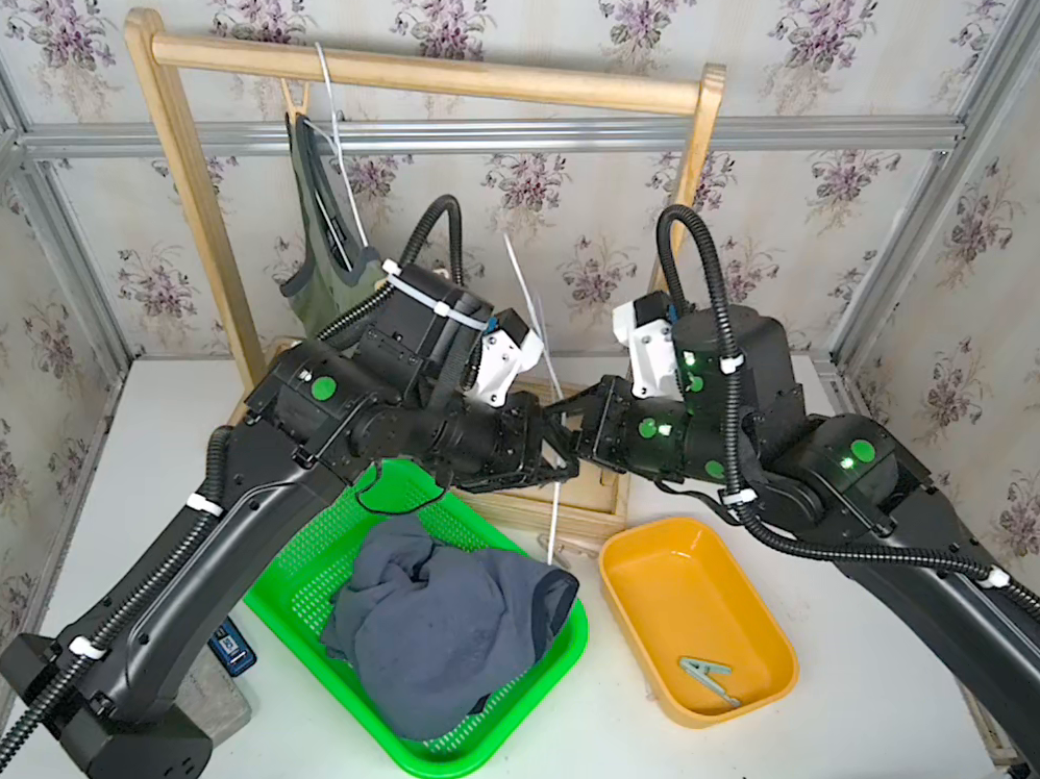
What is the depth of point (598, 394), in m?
0.577
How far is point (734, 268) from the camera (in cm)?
117.0
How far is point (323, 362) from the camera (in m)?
0.465
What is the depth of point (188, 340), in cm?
124.2
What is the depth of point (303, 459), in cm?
43.9
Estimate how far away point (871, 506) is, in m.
0.451
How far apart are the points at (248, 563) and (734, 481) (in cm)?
30.3
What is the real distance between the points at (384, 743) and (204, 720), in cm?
21.7
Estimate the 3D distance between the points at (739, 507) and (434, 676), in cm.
44.2
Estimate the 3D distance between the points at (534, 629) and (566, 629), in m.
0.051
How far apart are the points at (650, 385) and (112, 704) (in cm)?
42.5
